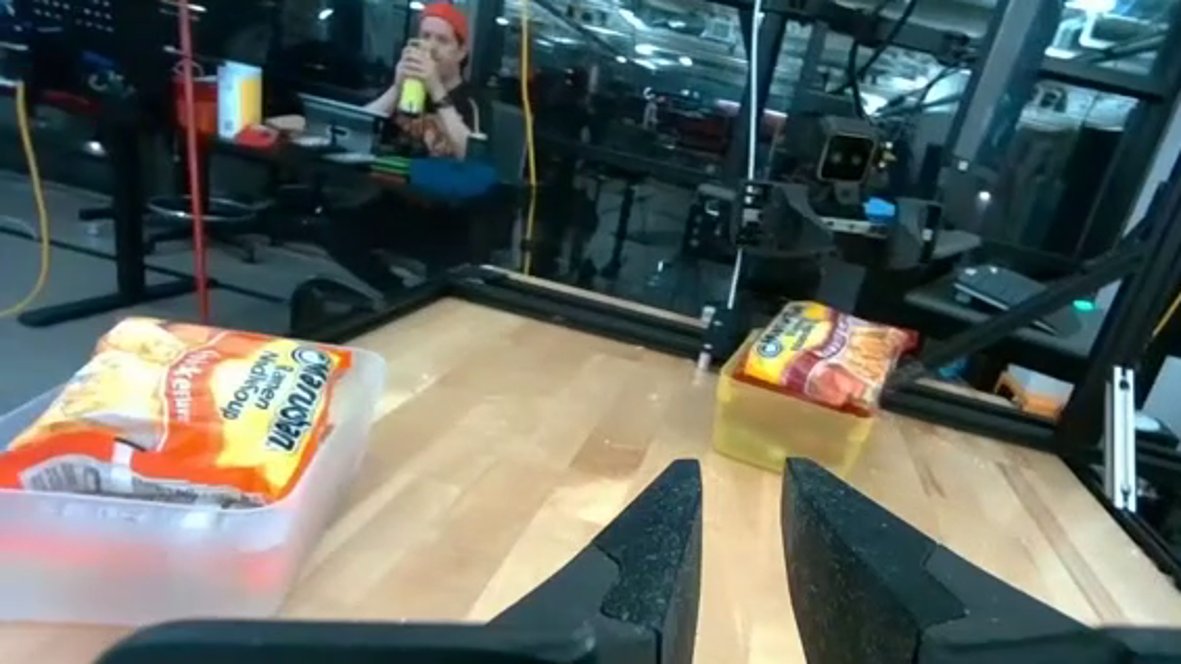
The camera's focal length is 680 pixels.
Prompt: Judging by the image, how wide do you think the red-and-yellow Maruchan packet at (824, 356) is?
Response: 10 cm

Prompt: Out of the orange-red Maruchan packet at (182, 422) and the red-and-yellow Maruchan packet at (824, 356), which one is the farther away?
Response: the red-and-yellow Maruchan packet

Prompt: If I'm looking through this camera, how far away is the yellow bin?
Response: 54 cm

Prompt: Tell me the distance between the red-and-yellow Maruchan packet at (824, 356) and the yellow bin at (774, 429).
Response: 7 cm

